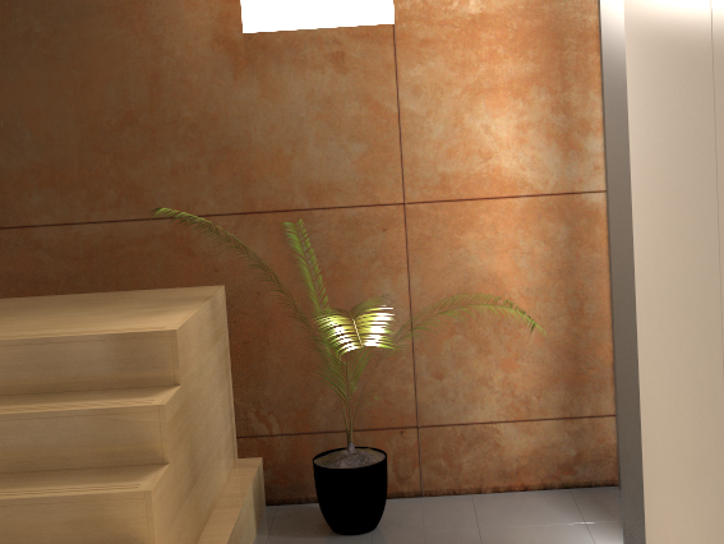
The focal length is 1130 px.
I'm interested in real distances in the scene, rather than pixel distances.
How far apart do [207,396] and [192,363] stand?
11.2 inches

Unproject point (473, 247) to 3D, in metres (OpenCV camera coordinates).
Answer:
(0.45, -0.10, 4.55)

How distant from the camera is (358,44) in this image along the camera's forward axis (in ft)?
14.6

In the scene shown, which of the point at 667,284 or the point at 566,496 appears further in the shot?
the point at 566,496

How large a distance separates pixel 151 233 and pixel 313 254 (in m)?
0.66

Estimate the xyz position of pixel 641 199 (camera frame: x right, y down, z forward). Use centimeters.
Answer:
(69, -18, 279)

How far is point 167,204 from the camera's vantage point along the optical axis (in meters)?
4.56

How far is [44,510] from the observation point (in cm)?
317

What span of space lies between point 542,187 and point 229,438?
1.59 m

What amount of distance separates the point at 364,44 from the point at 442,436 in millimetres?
1617

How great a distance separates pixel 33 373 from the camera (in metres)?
3.64

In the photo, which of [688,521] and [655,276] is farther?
[655,276]

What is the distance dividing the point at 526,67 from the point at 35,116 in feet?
6.46

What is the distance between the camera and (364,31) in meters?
4.45

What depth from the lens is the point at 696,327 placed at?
92.0 inches

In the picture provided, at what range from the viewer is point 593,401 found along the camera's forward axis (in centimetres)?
461

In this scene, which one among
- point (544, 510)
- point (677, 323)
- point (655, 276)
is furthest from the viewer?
point (544, 510)

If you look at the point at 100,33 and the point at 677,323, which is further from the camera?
the point at 100,33

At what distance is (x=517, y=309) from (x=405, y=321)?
0.46 metres

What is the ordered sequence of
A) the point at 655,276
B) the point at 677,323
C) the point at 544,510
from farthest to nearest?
1. the point at 544,510
2. the point at 655,276
3. the point at 677,323

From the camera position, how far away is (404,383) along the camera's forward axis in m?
4.63

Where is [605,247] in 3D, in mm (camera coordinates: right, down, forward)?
(981, -100, 4531)

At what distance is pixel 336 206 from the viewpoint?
14.9 feet
